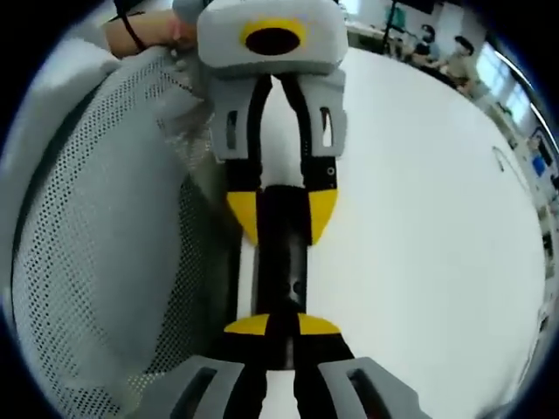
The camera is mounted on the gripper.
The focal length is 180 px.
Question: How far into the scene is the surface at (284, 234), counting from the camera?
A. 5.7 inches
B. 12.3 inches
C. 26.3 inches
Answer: A

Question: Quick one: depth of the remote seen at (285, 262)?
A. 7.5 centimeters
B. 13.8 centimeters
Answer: B

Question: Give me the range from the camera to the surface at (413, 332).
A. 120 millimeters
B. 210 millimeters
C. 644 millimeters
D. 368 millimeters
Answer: A

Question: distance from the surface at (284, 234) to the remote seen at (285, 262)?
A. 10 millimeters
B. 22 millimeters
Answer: B

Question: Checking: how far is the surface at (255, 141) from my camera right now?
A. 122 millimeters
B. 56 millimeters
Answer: A

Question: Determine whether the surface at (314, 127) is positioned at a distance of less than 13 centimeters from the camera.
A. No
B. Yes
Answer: B

